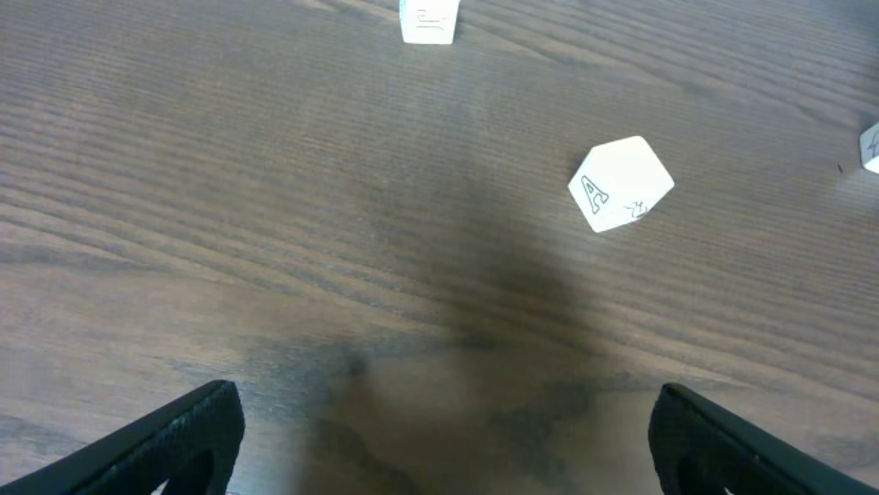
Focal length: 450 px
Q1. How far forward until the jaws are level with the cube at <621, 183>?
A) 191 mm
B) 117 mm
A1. B

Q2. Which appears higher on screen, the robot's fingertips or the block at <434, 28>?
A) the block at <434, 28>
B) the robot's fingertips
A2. A

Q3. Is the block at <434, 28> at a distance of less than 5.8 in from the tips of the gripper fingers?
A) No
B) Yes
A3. A

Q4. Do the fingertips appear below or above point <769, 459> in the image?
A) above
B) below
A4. A

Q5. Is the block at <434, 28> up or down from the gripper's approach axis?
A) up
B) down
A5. A

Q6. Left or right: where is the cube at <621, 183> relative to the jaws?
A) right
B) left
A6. A

